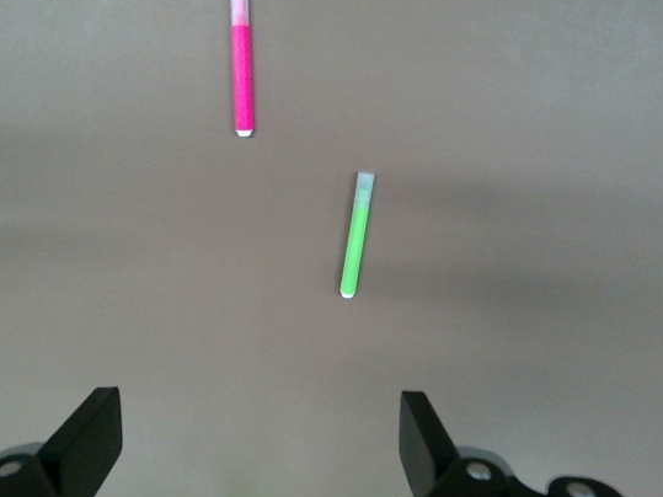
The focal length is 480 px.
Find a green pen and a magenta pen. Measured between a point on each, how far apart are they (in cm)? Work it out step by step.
Green pen: pixel (363, 191), depth ≈ 46.6 cm
Magenta pen: pixel (240, 3), depth ≈ 41.6 cm
Offset in the image plane ≈ 19.8 cm
Depth offset = 46.6 - 41.6 = 5.0 cm
Straight-line distance = √(offset in the image plane² + depth offset²) = √(19.8² + 5.0²) = 20.4 cm
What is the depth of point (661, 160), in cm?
45.9
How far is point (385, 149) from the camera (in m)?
0.461
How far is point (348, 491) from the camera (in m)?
0.592
